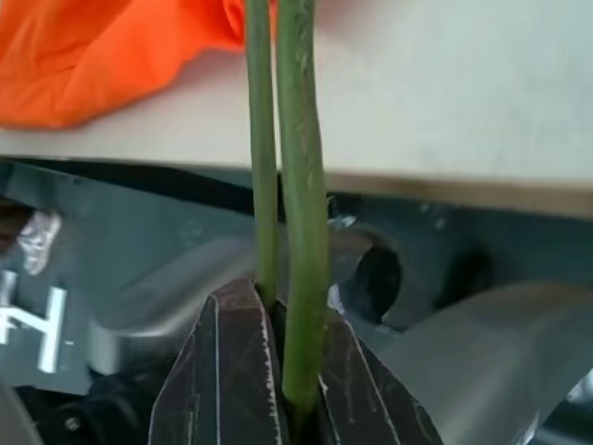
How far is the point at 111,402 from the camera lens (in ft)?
1.06

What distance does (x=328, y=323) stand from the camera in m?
0.07

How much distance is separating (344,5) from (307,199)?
16.4 cm

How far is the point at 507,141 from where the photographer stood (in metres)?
0.17

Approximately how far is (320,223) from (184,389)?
25mm

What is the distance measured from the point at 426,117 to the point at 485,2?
36mm

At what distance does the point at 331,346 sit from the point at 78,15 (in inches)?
11.19

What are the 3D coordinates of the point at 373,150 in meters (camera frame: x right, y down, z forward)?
(0.025, -0.024, 0.196)

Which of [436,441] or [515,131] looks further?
[515,131]

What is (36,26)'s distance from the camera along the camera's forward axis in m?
0.32

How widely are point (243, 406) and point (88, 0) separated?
0.930 ft

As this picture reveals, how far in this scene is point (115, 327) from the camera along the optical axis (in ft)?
1.45

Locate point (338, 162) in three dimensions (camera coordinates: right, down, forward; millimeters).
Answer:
(14, -21, 205)

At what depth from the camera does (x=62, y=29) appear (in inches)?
11.99

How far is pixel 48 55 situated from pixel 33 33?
0.02m

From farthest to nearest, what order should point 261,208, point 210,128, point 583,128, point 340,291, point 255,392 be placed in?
point 340,291 > point 210,128 > point 583,128 > point 261,208 > point 255,392

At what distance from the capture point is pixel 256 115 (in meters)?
0.08

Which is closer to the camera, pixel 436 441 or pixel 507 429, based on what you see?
pixel 436 441

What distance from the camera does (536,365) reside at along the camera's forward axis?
35.4 centimetres

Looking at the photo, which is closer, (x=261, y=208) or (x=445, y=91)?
(x=261, y=208)

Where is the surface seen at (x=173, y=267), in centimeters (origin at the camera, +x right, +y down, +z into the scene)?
(-11.1, 4.0, 50.0)

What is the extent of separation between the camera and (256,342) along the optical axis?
69mm

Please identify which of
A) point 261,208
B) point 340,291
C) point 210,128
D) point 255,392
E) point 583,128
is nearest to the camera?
point 255,392
